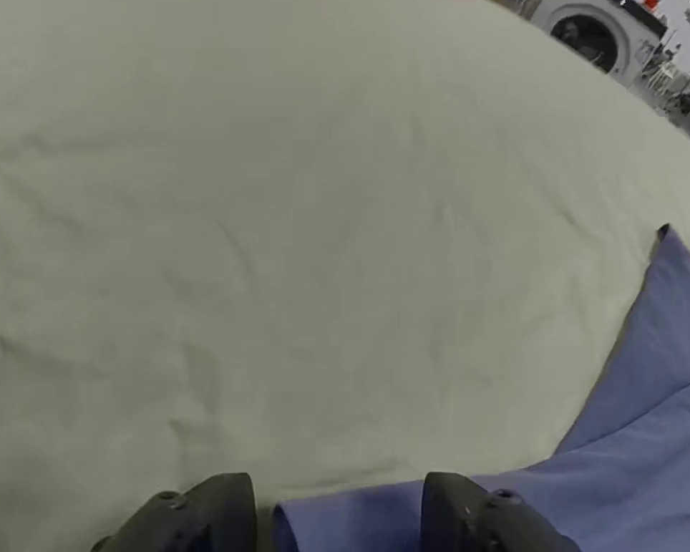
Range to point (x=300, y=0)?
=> 34.6cm
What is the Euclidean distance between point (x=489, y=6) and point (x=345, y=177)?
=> 75.5cm
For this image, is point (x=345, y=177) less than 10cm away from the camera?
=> nope
